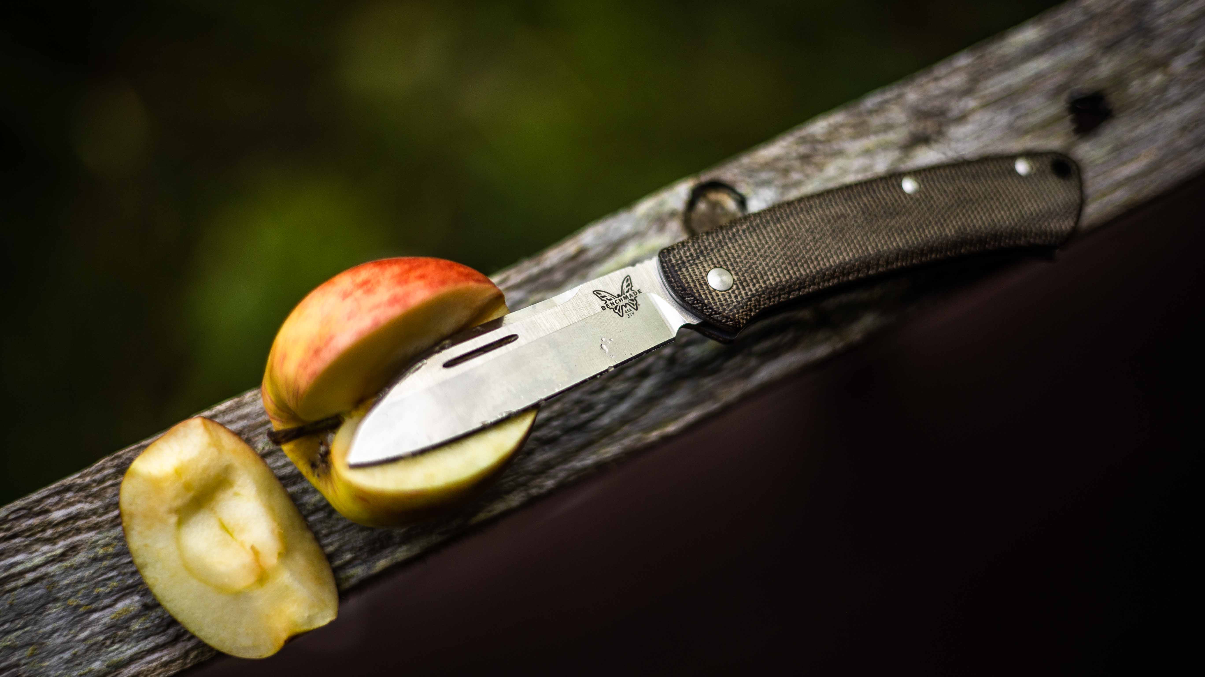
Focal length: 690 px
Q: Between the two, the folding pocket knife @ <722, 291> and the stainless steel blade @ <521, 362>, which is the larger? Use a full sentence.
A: Setting the folding pocket knife @ <722, 291> against the stainless steel blade @ <521, 362>, the bigger one is the folding pocket knife.
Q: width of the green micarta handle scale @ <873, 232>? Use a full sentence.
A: Width-wise, the green micarta handle scale @ <873, 232> comes in at 2.1 cm.
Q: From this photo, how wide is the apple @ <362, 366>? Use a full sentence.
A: A gripper closing on the apple @ <362, 366> needs an opening of about 5.4 cm.
